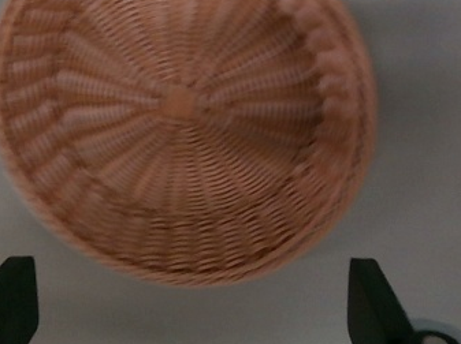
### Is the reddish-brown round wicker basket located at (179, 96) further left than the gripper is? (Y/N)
Y

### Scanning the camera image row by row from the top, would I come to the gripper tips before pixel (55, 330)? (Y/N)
Y

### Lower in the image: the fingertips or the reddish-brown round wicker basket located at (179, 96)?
the fingertips

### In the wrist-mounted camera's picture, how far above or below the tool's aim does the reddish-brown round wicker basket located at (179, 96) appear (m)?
up 0.007 meters

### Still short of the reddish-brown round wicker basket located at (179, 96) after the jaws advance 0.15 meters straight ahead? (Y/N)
Y

